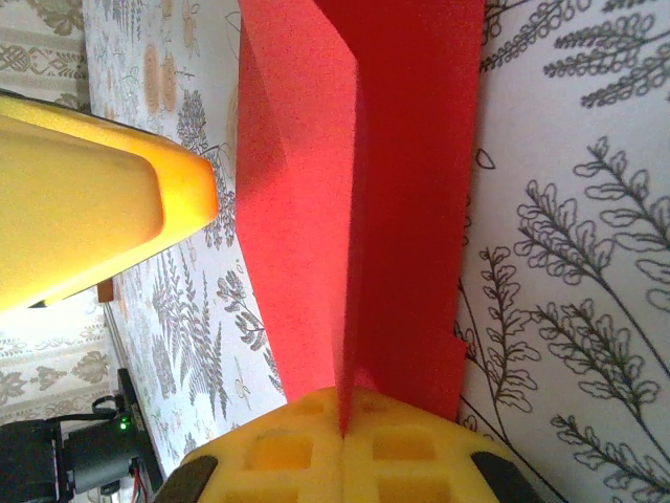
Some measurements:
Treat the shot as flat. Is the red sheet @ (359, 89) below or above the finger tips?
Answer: Above
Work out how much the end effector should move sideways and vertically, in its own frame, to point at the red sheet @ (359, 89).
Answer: Right 3 mm, up 66 mm
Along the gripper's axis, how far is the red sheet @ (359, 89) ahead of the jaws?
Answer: Approximately 18 mm
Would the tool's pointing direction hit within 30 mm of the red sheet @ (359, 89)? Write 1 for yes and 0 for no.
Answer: 0
